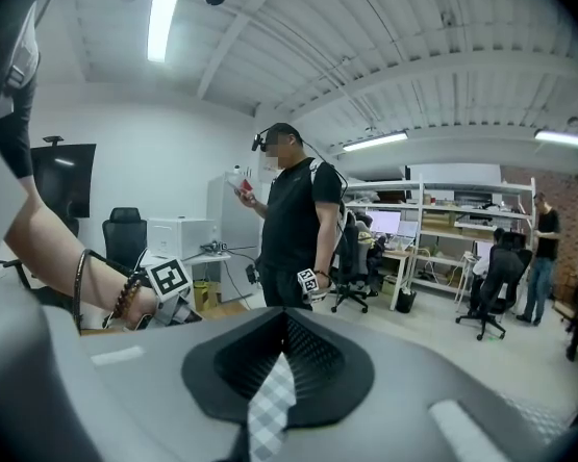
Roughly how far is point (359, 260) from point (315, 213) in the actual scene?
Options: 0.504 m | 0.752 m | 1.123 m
1.123 m
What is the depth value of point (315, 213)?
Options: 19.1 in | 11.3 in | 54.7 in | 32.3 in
32.3 in
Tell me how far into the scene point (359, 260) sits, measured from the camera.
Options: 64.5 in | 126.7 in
64.5 in
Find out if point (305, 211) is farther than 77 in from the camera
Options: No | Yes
No
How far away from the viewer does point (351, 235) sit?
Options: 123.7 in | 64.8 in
64.8 in
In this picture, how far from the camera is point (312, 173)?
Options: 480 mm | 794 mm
794 mm
